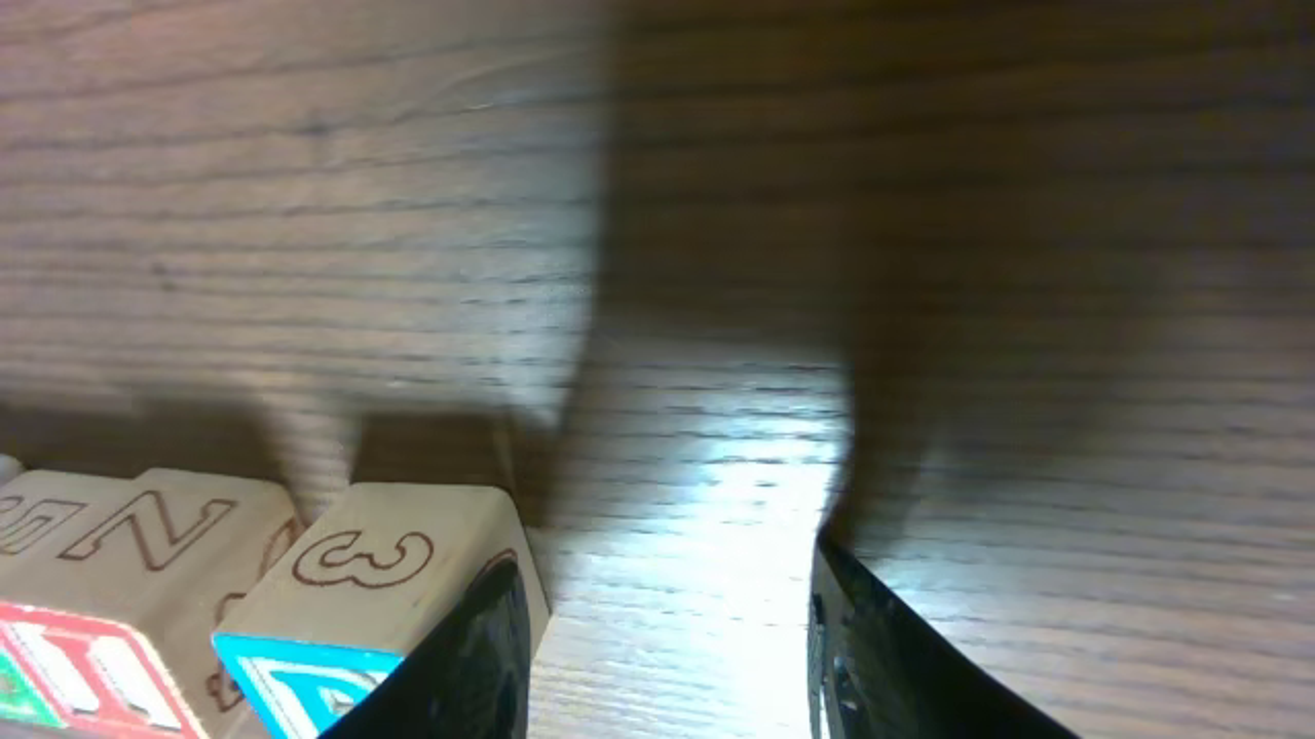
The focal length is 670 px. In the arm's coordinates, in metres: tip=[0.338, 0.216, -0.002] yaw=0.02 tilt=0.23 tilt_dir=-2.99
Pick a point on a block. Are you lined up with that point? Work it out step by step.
Block: pixel (372, 577)
Going straight down, the gripper lands at: (662, 569)
Error right in the picture: about -0.036 m
Error up in the picture: about 0.009 m
Picture right, in the arm's axes = (cos(yaw), sin(yaw)) = (cos(0.02), sin(0.02)) = (1.000, 0.020)
Picture up, in the arm's axes = (-sin(yaw), cos(yaw)) = (-0.020, 1.000)
Move = error right * picture right + error up * picture up = -0.036 * (1.000, 0.020) + 0.009 * (-0.020, 1.000) = (-0.036, 0.008) m
Goal = tip + move = (0.338, 0.216) + (-0.036, 0.008) = (0.302, 0.224) m
Distance to move = sqrt((-0.036)^2 + 0.008^2) = 0.037 m
Lined up (within 0.02 m)? 0.037 >= 0.02, so no
